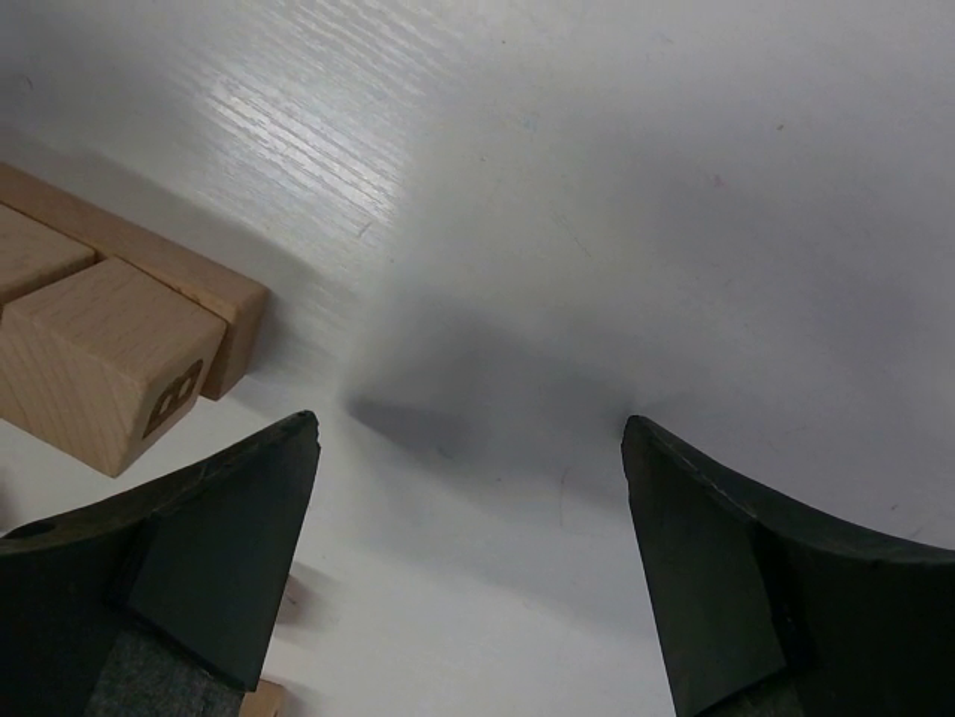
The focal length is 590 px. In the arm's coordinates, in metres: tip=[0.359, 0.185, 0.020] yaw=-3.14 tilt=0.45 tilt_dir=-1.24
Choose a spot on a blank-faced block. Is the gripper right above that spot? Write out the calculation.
Blank-faced block: at (38, 254)
Going straight down, the gripper lands at: (473, 415)
Error right in the image ≈ -0.087 m
Error up in the image ≈ 0.048 m
Image right, in the arm's axes = (cos(yaw), sin(yaw)) = (cos(-3.14), sin(-3.14)) = (-1.000, -0.002)
Image up, in the arm's axes = (-sin(yaw), cos(yaw)) = (0.002, -1.000)
Move = error right × image right + error up × image up = -0.087 × (-1.000, -0.002) + 0.048 × (0.002, -1.000) = (0.087, -0.048) m
Target = tip + move = (0.359, 0.185) + (0.087, -0.048) = (0.446, 0.137) m
Length of the move = √(0.087² + (-0.048)²) = 0.099 m
Lined up (within 0.02 m)? 0.099 ≥ 0.02, so no
